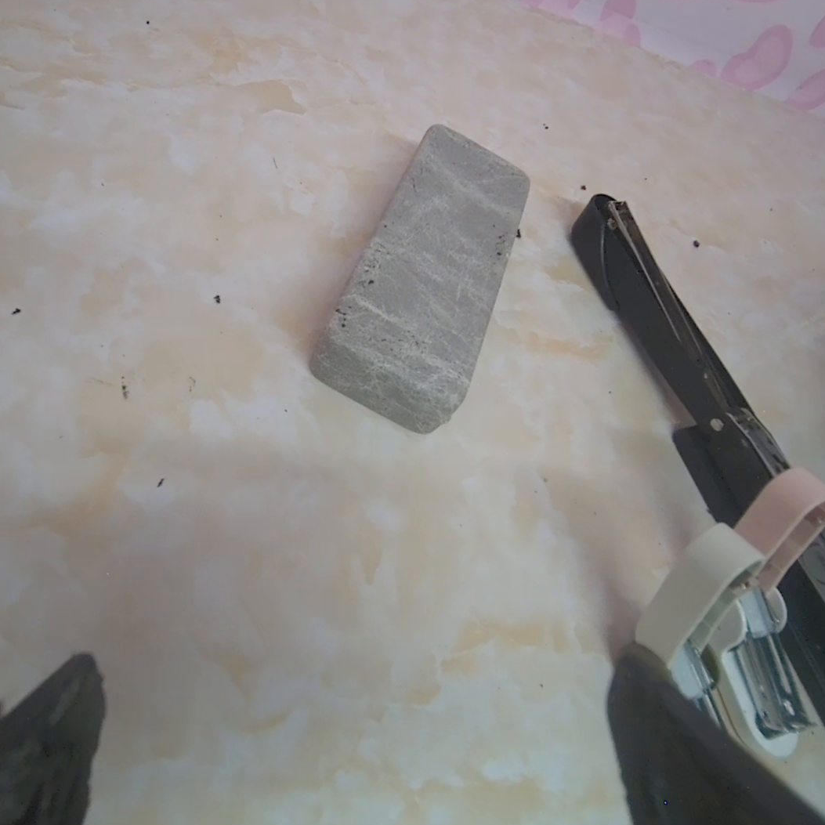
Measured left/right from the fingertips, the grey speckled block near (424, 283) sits 36 mm right.
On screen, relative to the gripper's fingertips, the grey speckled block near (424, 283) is higher.
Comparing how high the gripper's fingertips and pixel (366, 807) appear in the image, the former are higher.
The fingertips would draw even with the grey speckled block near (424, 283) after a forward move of 170 mm.
